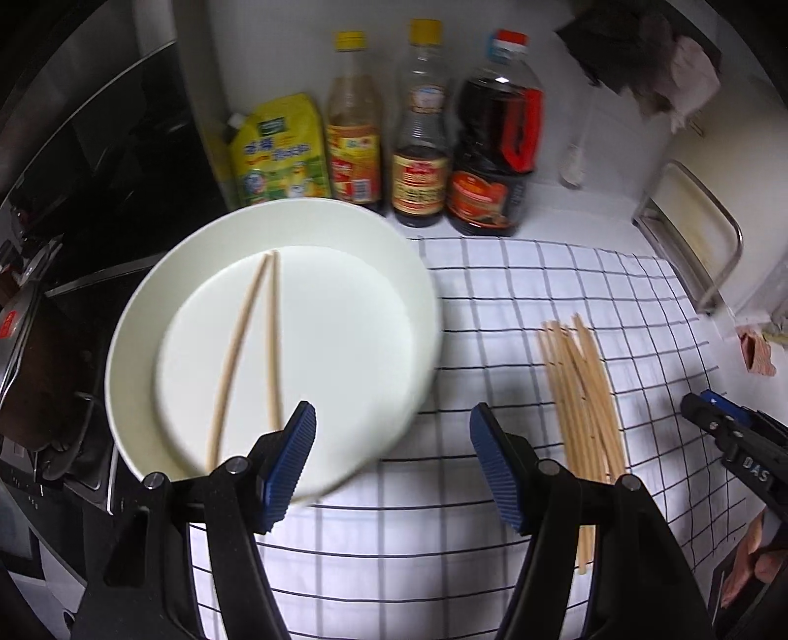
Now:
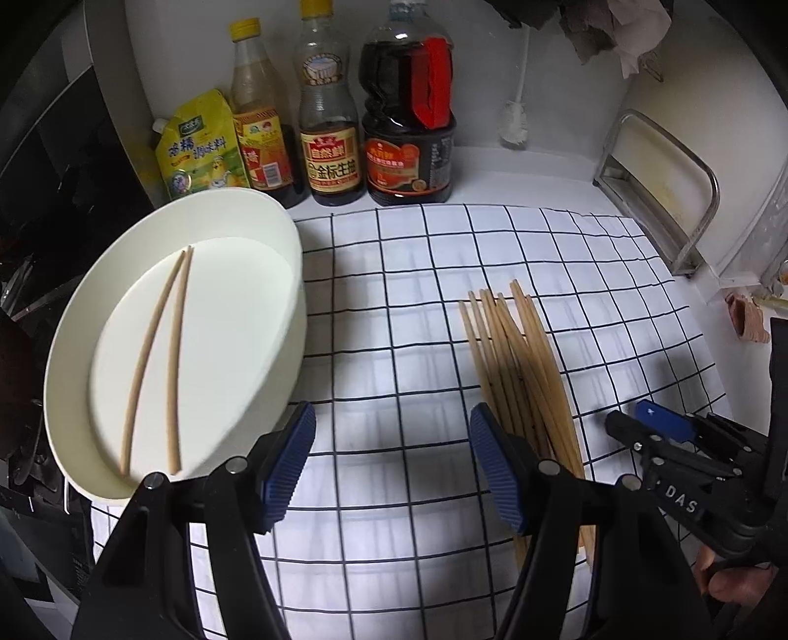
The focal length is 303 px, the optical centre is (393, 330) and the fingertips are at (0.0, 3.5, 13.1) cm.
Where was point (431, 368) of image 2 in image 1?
[516, 386]
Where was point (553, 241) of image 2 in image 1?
[605, 280]
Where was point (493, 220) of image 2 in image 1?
[559, 258]
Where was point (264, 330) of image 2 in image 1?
[373, 342]
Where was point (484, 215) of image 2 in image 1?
[552, 253]
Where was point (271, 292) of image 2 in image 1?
[371, 306]
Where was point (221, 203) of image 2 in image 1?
[320, 212]
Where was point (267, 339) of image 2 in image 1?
[372, 351]
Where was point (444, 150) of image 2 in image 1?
[524, 190]
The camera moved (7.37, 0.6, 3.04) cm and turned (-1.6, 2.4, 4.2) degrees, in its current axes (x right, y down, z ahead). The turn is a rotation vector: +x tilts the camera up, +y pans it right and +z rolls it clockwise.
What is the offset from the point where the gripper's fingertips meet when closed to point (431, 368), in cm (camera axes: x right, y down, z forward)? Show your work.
In image 1: (516, 386)
Lens distortion: too large to triangulate
Depth ≈ 22.5 cm
Right of the camera = (x - centre x) × depth / focal length = (431 - 393) × 22.5 / 303 = 2.8 cm
Down from the camera = (y - centre y) × depth / focal length = (368 - 330) × 22.5 / 303 = 2.8 cm
From the fingertips = (right, down, depth) - fingertips = (2.8, 2.8, 22.5) - (0.0, 3.5, 13.1) = (2.8, -0.7, 9.4) cm
Would closing now pinch that exact spot? no
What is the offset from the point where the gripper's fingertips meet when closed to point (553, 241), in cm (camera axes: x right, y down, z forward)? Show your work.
In image 1: (605, 280)
Lens distortion: too large to triangulate
Depth ≈ 28.6 cm
Right of the camera ≈ 17.4 cm
Down from the camera ≈ -9.7 cm
From the fingertips = (right, down, depth) - fingertips = (17.4, -9.7, 28.6) - (0.0, 3.5, 13.1) = (17.4, -13.2, 15.5) cm
Would closing now pinch that exact spot? no
